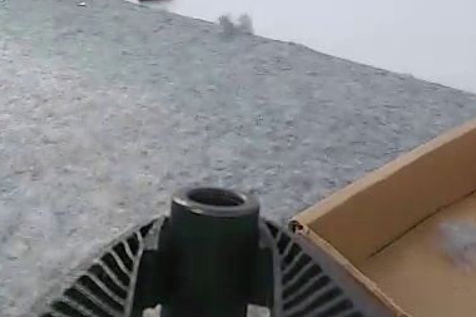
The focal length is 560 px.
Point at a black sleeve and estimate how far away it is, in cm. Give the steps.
Pixel: (208, 278)
Opposite edges: (162, 277), (254, 286)
Span in pixels = sqrt((254 - 162)^2 + (286 - 277)^2) = 92 px
Real span: about 2.0 cm
Distance from the camera = focal length * real span / span in pixels = 560 * 2.0 / 92 = 12.2 cm
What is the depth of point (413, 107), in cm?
39.6
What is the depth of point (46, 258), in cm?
24.2
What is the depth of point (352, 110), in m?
0.386
